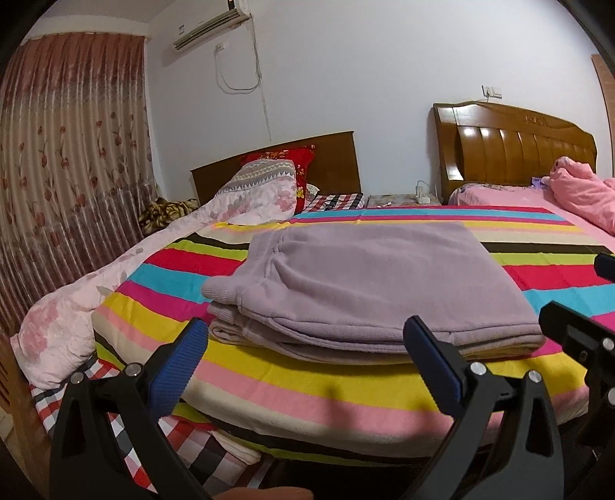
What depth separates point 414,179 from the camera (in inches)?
60.59

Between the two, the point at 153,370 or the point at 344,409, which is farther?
the point at 344,409

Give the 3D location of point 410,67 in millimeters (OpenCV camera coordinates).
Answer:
(741, -1310, 1188)

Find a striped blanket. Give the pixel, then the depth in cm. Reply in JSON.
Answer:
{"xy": [269, 389], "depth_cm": 17.0}

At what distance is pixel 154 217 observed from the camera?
5.994 feet

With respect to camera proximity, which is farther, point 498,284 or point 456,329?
point 498,284

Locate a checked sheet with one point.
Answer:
(108, 370)

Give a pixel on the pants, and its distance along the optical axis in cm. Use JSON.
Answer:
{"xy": [369, 285], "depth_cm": 21.9}

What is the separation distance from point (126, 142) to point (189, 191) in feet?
2.914

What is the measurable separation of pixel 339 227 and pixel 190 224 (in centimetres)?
127.3

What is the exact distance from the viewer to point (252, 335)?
200 millimetres

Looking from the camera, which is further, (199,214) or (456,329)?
(199,214)

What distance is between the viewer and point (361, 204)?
4.764 ft

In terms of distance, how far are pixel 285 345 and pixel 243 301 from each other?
0.174 feet

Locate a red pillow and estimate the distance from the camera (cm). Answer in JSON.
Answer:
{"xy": [301, 165], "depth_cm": 152.9}

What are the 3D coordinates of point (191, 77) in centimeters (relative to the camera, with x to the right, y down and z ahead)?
(-108.4, -165.8, 161.4)

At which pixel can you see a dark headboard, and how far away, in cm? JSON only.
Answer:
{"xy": [331, 162], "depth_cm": 163.0}

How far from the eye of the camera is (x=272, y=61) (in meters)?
1.422

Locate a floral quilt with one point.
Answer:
[115, 285]

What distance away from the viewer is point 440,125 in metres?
1.238

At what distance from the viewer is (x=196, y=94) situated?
1684 mm

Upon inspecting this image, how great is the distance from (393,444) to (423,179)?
5.702 ft

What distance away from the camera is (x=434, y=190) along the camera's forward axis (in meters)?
1.522
